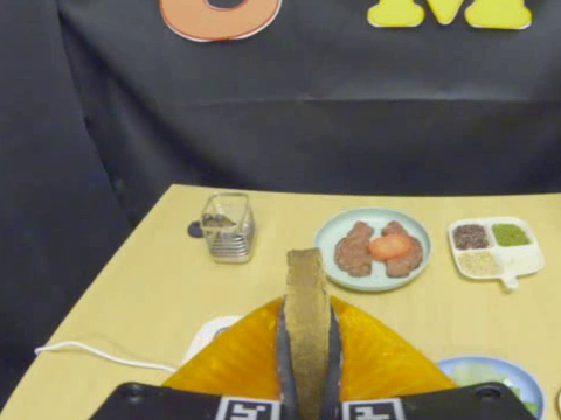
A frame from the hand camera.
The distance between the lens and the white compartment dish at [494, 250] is 57 cm.
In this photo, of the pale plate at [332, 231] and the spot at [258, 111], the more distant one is the spot at [258, 111].
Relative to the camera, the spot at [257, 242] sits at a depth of 69 cm.
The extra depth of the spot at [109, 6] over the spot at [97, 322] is 16 cm.
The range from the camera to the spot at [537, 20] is 55 cm.
